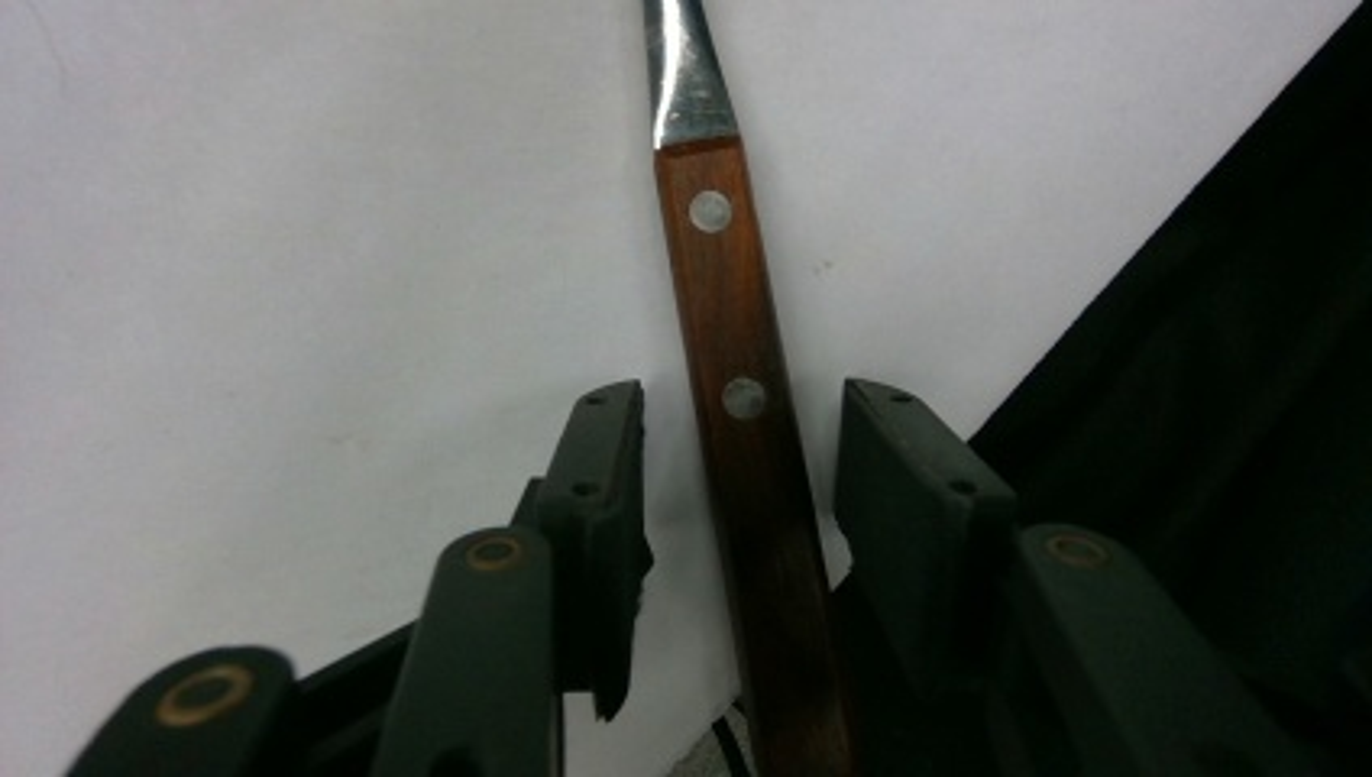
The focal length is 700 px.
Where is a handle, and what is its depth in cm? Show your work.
Pixel: (745, 487)
Endpoints: (707, 468), (800, 452)
Apparent size = √((800 - 707)² + (468 - 452)²) = 94 px
Actual size ≈ 1.2 cm
Distance = focal length · actual size / apparent size = 700 · 1.2 / 94 = 8.9 cm
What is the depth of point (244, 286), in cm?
11.1
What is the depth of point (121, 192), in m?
0.11
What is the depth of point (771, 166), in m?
0.11
